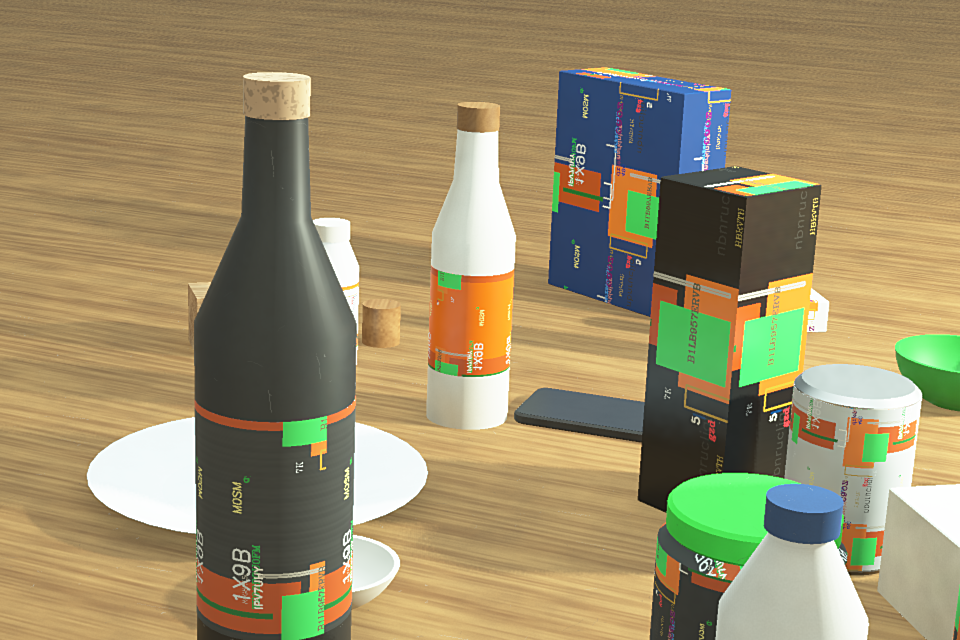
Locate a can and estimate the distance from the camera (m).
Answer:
(854,447), 0.928 m

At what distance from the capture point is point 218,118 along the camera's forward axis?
7.989 ft

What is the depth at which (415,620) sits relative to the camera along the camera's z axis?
2.876 ft

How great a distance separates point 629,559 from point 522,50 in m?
2.565

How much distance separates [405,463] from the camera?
1.060m

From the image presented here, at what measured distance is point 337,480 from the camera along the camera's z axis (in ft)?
2.486

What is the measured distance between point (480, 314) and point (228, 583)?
1.393 ft

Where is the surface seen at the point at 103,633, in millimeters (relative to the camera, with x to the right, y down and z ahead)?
(-198, 165, 848)

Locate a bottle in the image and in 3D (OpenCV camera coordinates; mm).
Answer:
(275,400), at (-92, 36, 729)

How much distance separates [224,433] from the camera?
0.739 meters

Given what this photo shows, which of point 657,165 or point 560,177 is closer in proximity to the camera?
point 657,165

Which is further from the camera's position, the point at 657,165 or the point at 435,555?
the point at 657,165

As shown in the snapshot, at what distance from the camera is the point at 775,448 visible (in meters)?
1.022

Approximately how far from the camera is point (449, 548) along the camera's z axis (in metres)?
0.969

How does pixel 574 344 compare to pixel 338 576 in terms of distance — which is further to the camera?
pixel 574 344

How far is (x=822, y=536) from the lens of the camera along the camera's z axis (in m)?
0.624

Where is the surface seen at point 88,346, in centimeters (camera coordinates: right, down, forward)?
(-32.1, 2.2, 132.4)

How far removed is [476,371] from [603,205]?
0.387m

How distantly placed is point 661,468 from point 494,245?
8.23 inches
